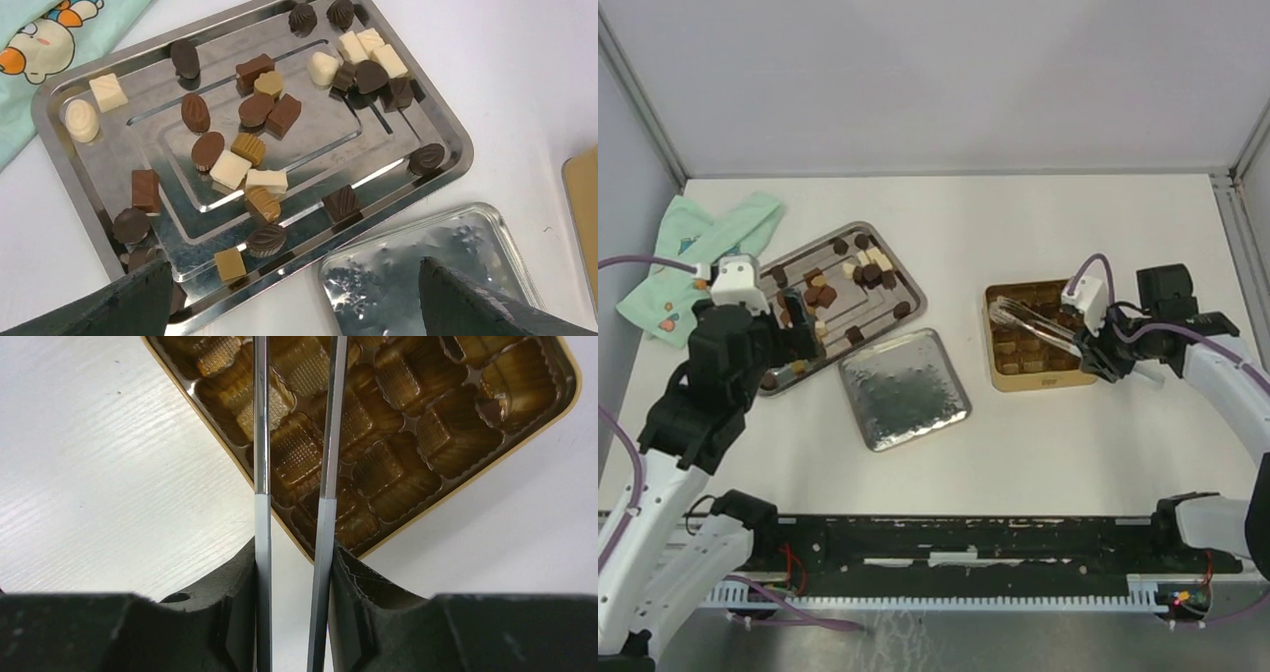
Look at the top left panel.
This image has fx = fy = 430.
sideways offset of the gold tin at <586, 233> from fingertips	right 27.4 cm
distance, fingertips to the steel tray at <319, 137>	26.9 cm
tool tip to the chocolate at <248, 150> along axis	19.5 cm
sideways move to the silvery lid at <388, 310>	right 7.9 cm
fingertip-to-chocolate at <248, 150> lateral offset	left 4.1 cm
